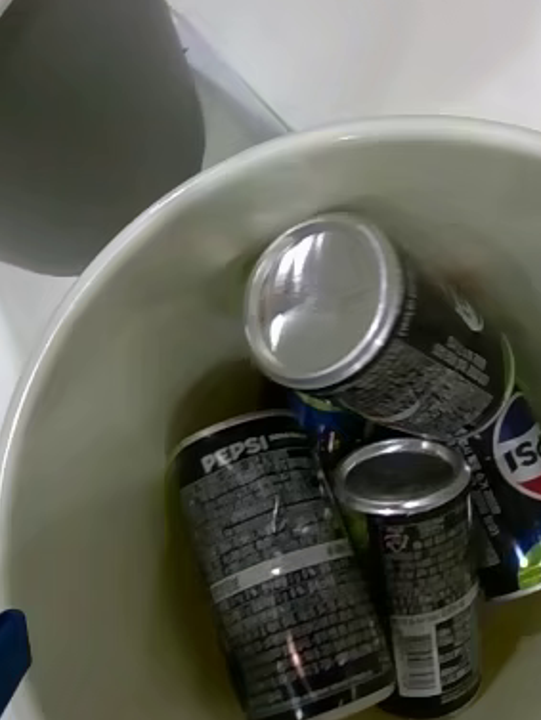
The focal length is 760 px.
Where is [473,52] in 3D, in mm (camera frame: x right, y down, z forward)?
(112, -170, 420)

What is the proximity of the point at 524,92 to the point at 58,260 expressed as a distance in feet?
0.877

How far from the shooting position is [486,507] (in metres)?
0.290

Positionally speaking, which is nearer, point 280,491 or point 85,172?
point 280,491

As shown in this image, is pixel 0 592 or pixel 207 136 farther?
pixel 207 136

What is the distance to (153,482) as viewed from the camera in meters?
0.263

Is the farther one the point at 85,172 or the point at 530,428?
the point at 85,172

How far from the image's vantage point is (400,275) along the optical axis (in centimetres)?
22.2

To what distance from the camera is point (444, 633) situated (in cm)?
27.1

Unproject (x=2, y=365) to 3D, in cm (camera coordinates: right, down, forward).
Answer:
(-15.4, 0.4, 44.2)

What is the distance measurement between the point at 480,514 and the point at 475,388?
0.057m

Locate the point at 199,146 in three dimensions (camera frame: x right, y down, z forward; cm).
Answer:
(-3.8, -11.7, 42.3)

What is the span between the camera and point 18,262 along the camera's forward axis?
16.34 inches

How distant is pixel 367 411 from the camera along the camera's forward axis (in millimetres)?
252

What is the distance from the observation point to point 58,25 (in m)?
0.247

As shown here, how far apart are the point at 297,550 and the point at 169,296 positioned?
9.3cm

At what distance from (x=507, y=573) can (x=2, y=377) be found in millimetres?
301

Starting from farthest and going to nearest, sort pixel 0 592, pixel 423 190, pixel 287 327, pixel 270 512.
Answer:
pixel 270 512, pixel 287 327, pixel 423 190, pixel 0 592

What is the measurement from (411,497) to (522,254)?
8.8 centimetres

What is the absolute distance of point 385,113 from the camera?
1.389 feet

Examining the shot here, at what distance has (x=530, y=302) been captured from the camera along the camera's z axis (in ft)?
0.863

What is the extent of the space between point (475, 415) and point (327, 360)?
0.266 feet

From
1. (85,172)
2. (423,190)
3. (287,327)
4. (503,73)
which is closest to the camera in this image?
(423,190)
